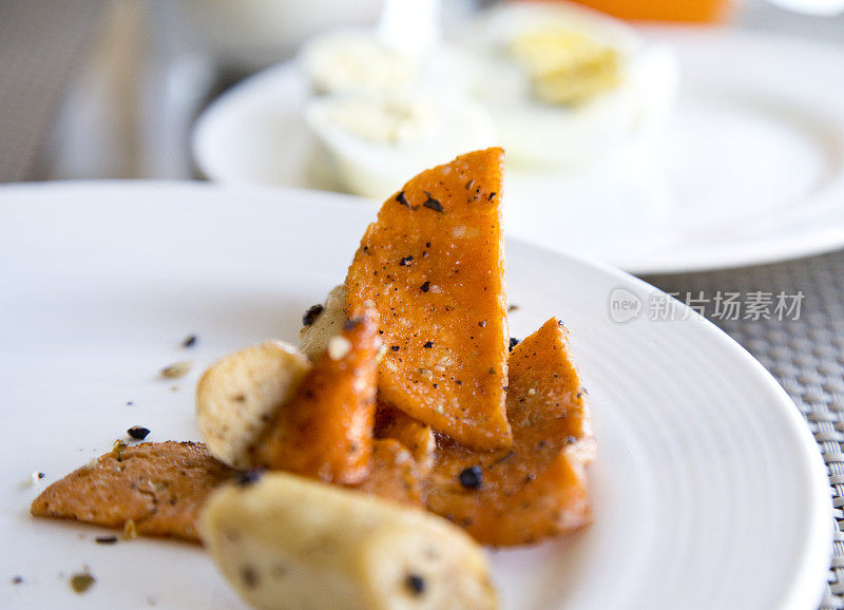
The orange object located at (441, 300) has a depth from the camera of 0.24 m.
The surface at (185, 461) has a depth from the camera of 0.23 m.
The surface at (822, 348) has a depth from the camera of 0.28 m.
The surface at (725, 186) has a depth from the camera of 0.36 m.
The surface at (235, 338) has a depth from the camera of 0.27 m.
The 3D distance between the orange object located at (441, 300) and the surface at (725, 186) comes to 0.15 m.
